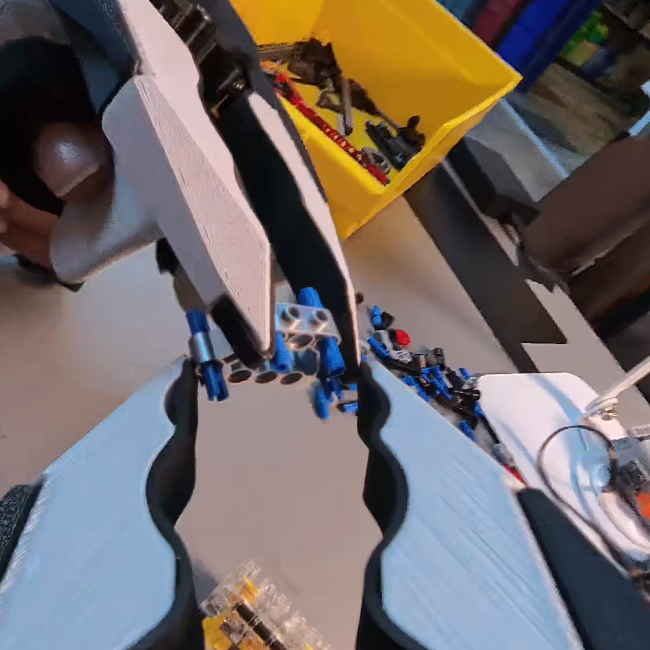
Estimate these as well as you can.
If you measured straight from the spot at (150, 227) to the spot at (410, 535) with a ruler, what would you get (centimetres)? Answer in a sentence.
The actual distance between the spot at (150, 227) and the spot at (410, 535) is close to 9.5 cm.

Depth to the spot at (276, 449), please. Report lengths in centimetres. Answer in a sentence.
The spot at (276, 449) sits 25.6 cm from the camera.

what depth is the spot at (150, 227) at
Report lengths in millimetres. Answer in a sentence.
The depth of the spot at (150, 227) is 138 mm.

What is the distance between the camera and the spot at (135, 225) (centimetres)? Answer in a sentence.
The z-distance from the camera to the spot at (135, 225) is 14.0 cm.

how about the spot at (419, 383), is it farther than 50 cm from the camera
no

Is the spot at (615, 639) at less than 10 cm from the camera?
yes

